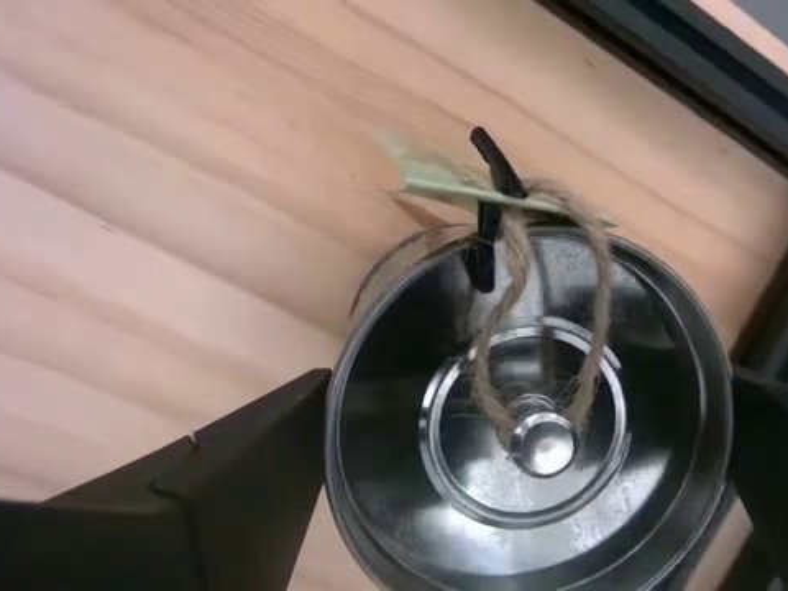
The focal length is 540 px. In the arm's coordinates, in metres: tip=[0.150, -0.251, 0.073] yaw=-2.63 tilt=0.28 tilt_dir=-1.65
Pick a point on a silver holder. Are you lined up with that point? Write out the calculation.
Silver holder: pixel (527, 417)
Spot straight below the gripper: (523, 388)
Error right in the picture ≈ -0.005 m
Error up in the picture ≈ 0.001 m
Picture right, in the arm's axes = (cos(yaw), sin(yaw)) = (cos(-2.63), sin(-2.63)) = (-0.872, -0.490)
Picture up, in the arm's axes = (-sin(yaw), cos(yaw)) = (0.490, -0.872)
Move = error right × picture right + error up × picture up = -0.005 × (-0.872, -0.490) + 0.001 × (0.490, -0.872) = (0.005, 0.002) m
Target = tip + move = (0.150, -0.251) + (0.005, 0.002) = (0.155, -0.249) m
Distance to move = √(0.005² + 0.002²) = 0.005 m
Lined up (within 0.02 m)? 0.005 < 0.02, so yes
